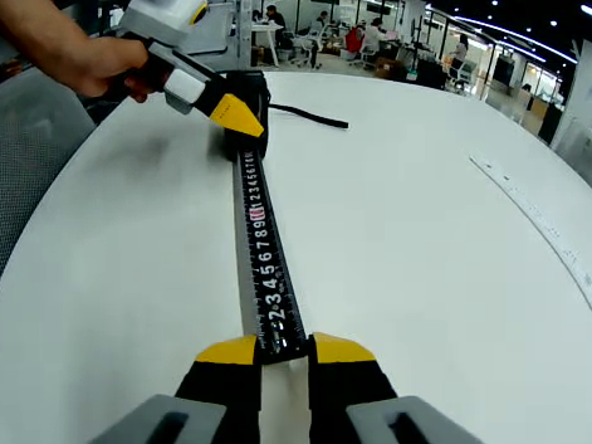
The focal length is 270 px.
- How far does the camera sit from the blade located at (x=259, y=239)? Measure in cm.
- Somewhere near 16.4 cm.
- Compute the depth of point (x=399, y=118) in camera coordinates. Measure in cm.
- The depth is 40.7 cm.
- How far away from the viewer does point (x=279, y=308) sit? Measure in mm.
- I'd say 129 mm.
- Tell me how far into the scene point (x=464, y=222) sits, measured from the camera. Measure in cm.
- Its depth is about 22.3 cm.
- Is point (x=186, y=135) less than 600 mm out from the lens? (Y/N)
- Y
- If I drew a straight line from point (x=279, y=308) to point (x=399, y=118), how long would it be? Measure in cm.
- It's about 39.9 cm.
